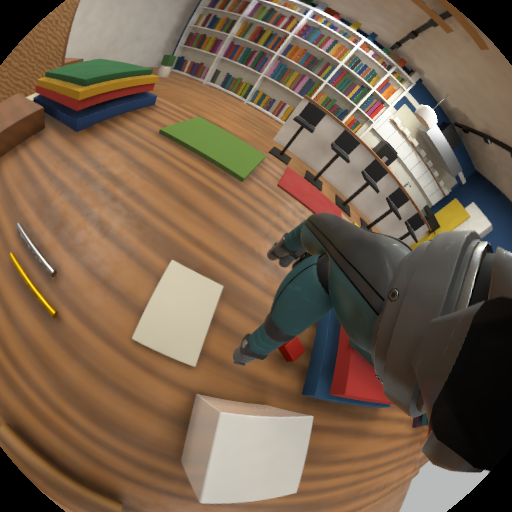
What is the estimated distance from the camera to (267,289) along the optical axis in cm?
33.5

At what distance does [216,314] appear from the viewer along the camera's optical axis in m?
0.268

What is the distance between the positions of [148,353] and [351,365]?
28.6cm

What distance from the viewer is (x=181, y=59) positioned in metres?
2.922

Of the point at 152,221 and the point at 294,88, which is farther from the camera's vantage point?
the point at 294,88

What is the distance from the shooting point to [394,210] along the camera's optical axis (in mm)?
2425

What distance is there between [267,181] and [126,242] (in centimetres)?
40.0

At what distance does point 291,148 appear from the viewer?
9.674 ft

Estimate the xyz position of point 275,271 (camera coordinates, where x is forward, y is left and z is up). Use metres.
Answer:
(0.365, -0.037, -0.030)

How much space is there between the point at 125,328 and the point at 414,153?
18.787 ft

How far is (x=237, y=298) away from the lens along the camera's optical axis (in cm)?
29.8

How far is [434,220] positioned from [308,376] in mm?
5348

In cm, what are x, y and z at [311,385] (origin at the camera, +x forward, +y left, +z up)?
(25.7, -9.1, -21.2)

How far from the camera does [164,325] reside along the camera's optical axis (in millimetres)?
219

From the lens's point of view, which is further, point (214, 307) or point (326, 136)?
point (326, 136)

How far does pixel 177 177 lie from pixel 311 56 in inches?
189.93

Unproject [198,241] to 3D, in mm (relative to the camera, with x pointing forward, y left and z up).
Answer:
(313, 97, 24)

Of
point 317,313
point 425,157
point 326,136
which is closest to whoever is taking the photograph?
point 317,313

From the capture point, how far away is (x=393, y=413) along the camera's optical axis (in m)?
0.326

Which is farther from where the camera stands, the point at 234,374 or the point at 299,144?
the point at 299,144

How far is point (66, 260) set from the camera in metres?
0.181

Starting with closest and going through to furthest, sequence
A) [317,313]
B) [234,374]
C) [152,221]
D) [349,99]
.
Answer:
[317,313]
[234,374]
[152,221]
[349,99]

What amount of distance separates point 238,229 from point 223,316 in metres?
0.173
